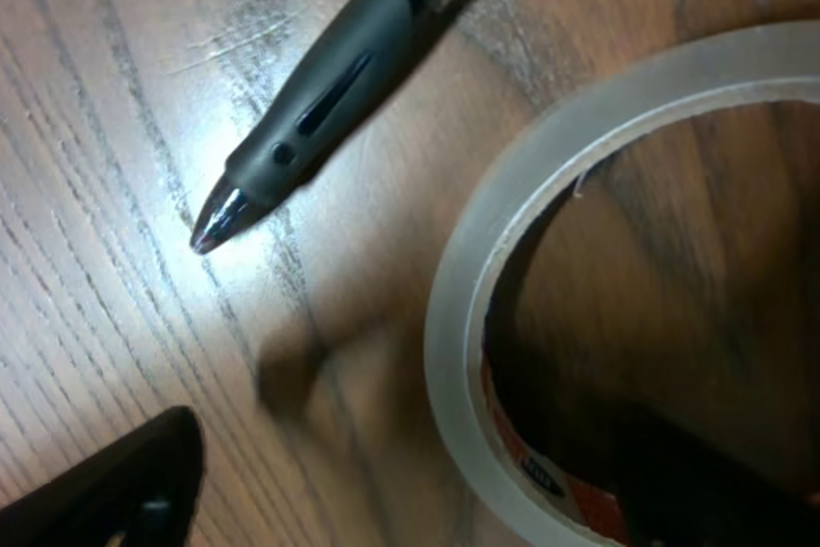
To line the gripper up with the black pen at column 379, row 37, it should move 0 centimeters to the left and 7 centimeters up.
